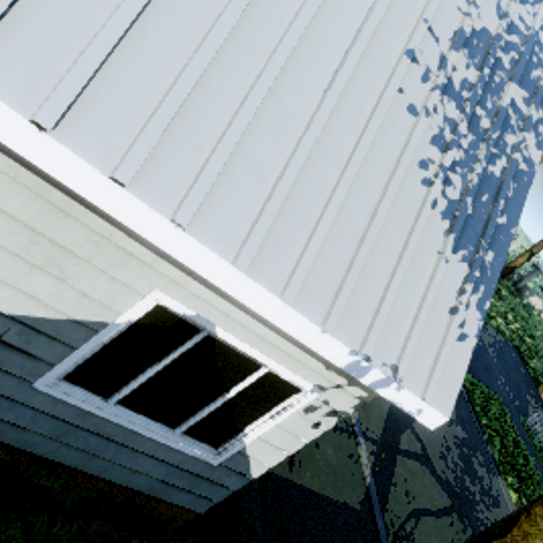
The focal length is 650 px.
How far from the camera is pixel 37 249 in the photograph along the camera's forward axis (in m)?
4.92

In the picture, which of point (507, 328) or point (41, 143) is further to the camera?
point (507, 328)

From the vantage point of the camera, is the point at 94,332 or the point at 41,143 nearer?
the point at 41,143

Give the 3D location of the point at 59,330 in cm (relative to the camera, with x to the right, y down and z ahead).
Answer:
(-153, 43, 544)

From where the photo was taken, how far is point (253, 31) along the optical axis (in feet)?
14.9

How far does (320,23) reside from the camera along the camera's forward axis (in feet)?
16.1

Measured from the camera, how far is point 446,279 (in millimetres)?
5959

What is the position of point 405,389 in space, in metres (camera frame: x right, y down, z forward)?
(1.20, 1.04, 5.68)

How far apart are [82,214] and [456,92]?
348 cm

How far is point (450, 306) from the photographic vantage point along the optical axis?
6.01 metres

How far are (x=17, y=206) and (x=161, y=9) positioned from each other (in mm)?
1601

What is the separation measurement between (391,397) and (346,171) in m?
2.06

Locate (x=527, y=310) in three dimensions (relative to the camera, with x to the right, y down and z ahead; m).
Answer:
(15.82, 2.42, 38.02)

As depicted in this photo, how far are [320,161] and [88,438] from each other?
331 centimetres

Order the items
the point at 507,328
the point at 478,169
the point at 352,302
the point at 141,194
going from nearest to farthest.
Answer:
the point at 141,194 → the point at 352,302 → the point at 478,169 → the point at 507,328

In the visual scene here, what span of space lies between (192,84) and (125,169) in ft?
2.34

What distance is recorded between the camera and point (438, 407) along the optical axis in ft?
19.5

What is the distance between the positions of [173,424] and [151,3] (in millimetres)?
3834

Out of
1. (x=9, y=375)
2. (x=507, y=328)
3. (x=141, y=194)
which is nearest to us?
(x=141, y=194)

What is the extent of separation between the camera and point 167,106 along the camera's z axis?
13.7 ft

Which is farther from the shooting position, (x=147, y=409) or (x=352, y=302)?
(x=147, y=409)

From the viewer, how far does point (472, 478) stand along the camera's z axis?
1553 centimetres

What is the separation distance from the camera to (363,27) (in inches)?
201
